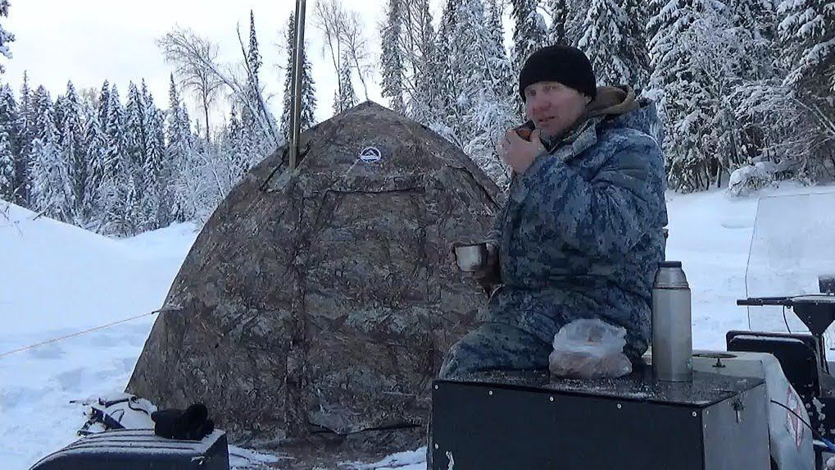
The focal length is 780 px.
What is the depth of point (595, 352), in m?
2.373
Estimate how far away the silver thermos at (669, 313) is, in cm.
228.9
